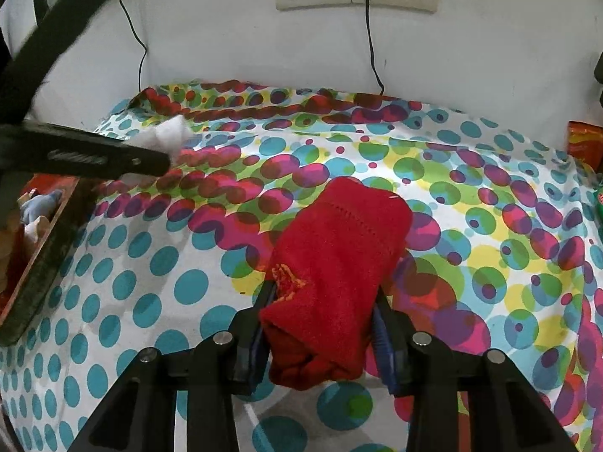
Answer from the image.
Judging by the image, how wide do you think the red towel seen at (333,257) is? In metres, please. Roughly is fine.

roughly 0.04 metres

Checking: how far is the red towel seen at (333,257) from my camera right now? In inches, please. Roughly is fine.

Looks like 4 inches.

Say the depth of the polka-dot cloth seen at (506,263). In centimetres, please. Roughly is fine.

Maybe 13 centimetres.

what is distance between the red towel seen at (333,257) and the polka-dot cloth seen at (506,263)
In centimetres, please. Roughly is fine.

The distance is about 12 centimetres.

